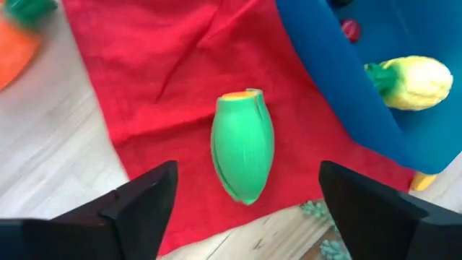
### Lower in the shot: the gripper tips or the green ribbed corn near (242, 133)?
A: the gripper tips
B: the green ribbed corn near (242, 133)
A

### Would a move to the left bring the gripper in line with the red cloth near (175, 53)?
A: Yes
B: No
A

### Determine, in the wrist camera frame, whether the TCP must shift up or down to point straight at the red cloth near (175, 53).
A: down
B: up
B

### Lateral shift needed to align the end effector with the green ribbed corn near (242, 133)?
3 millimetres to the left

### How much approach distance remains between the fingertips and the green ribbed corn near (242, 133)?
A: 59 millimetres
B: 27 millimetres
A

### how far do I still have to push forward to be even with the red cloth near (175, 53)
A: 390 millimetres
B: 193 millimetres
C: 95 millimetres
C

